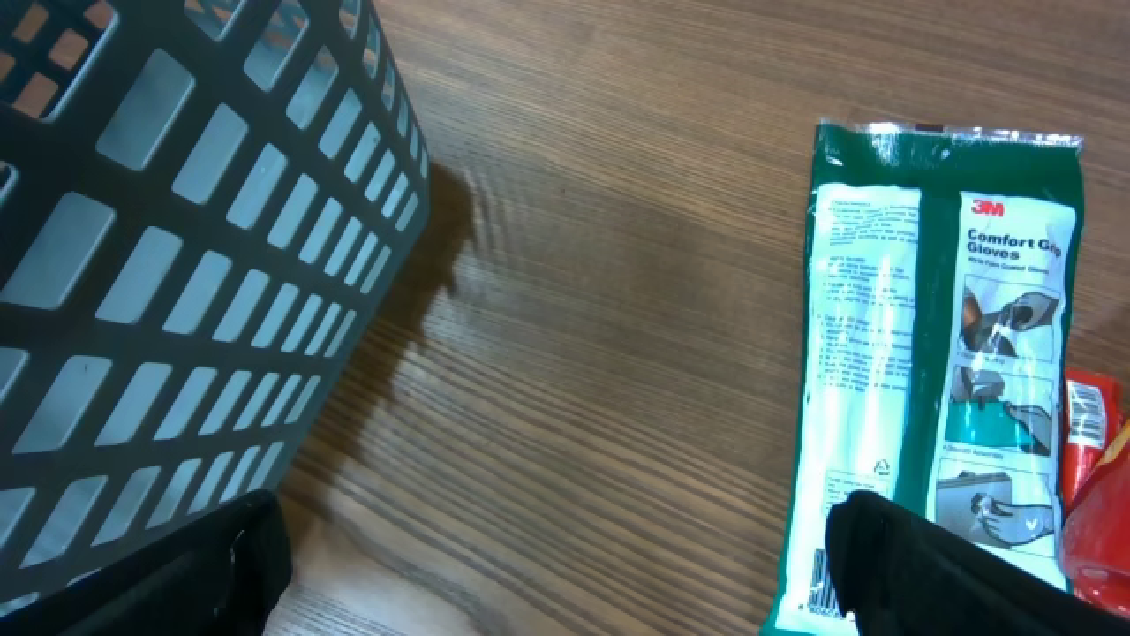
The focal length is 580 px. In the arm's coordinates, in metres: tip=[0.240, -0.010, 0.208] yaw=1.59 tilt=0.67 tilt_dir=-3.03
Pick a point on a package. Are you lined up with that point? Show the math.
Package: pixel (947, 205)
Spot straight below the gripper: (593, 467)
Offset right in the image ≈ 0.191 m
Offset up in the image ≈ 0.137 m
Image right, in the arm's axes = (cos(yaw), sin(yaw)) = (cos(1.59), sin(1.59)) = (-0.019, 1.000)
Image up, in the arm's axes = (-sin(yaw), cos(yaw)) = (-1.000, -0.019)
Move = offset right × image right + offset up × image up = 0.191 × (-0.019, 1.000) + 0.137 × (-1.000, -0.019) = (-0.141, 0.188) m
Target = tip + move = (0.240, -0.010) + (-0.141, 0.188) = (0.099, 0.178) m
Length of the move = √((-0.141)² + 0.188²) = 0.235 m
Lined up (within 0.02 m)? 0.235 ≥ 0.02, so no
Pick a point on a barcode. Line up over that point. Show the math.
Barcode: pixel (1084, 396)
Spot straight below the gripper: (593, 467)
Offset right in the image ≈ 0.253 m
Offset up in the image ≈ 0.037 m
Image right, in the arm's axes = (cos(yaw), sin(yaw)) = (cos(1.59), sin(1.59)) = (-0.019, 1.000)
Image up, in the arm's axes = (-sin(yaw), cos(yaw)) = (-1.000, -0.019)
Move = offset right × image right + offset up × image up = 0.253 × (-0.019, 1.000) + 0.037 × (-1.000, -0.019) = (-0.042, 0.252) m
Target = tip + move = (0.240, -0.010) + (-0.042, 0.252) = (0.198, 0.242) m
Length of the move = √((-0.042)² + 0.252²) = 0.255 m
Already lined up (within 0.02 m)? 0.255 ≥ 0.02, so no
